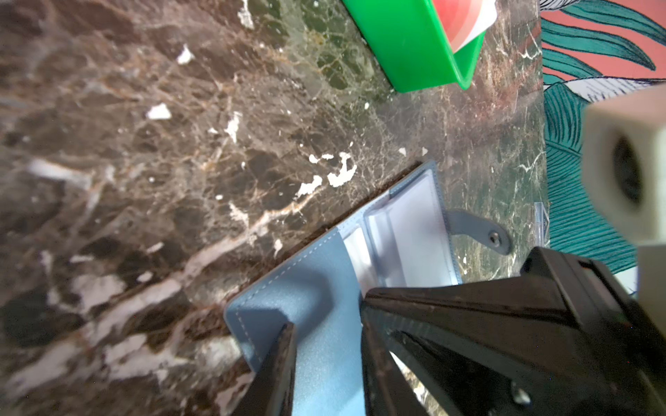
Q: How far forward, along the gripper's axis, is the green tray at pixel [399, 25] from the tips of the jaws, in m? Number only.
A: 0.072
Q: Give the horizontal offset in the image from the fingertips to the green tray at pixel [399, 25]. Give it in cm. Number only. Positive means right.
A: +3.5
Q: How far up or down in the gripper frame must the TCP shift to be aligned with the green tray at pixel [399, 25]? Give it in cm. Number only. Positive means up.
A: +10.8
